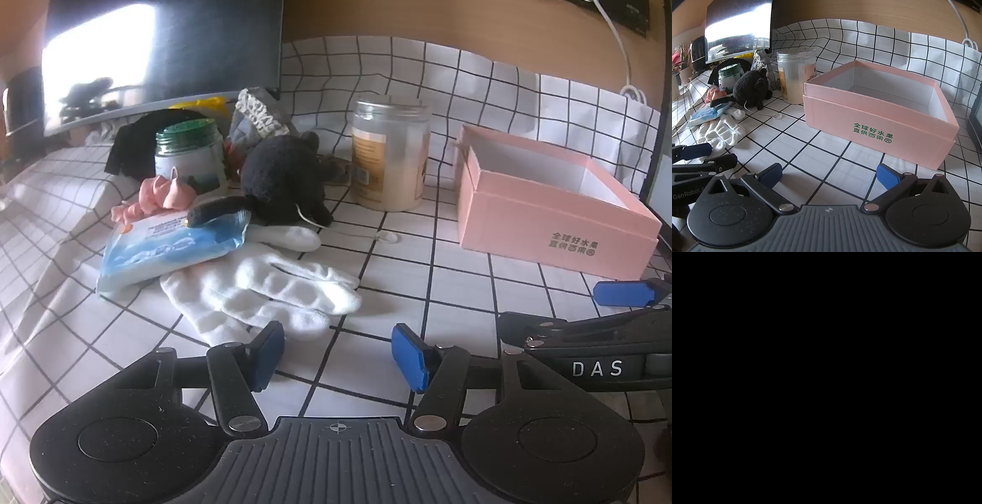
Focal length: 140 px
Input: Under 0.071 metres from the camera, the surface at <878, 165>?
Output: nope
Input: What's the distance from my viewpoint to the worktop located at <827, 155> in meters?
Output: approximately 0.178 metres
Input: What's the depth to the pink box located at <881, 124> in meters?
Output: approximately 0.155 metres
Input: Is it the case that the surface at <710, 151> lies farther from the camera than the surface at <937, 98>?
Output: nope
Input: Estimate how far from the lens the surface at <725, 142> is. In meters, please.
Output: approximately 0.186 metres
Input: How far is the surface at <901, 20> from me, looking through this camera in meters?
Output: approximately 0.245 metres
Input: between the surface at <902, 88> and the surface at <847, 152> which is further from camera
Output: the surface at <902, 88>
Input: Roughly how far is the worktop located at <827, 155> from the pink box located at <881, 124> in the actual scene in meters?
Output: approximately 0.075 metres
